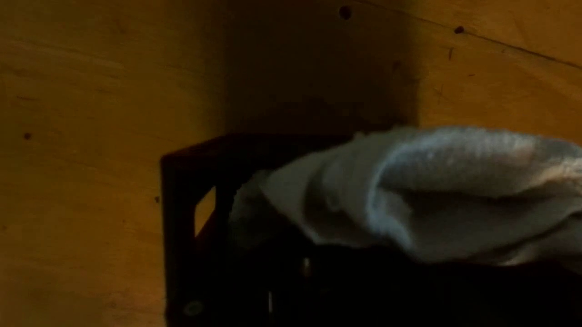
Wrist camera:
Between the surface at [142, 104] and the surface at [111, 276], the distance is 13 cm.
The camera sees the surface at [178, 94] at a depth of 22 cm.
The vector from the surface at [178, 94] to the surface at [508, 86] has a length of 23 cm.
